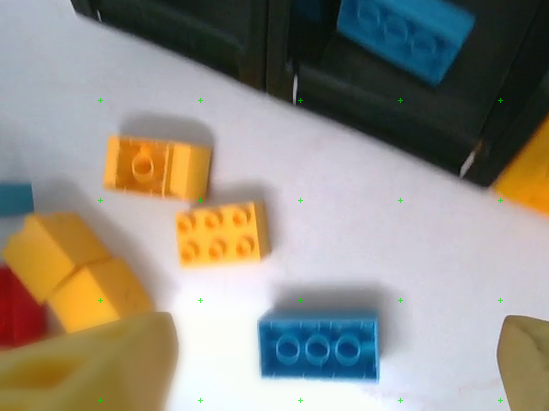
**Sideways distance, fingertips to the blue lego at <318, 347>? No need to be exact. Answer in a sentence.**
The arm's lateral step to align the jaws with the blue lego at <318, 347> is 1 cm left.

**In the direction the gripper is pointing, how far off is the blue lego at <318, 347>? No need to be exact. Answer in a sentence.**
The gripper's remaining advance to be level with the blue lego at <318, 347> is 9 cm.

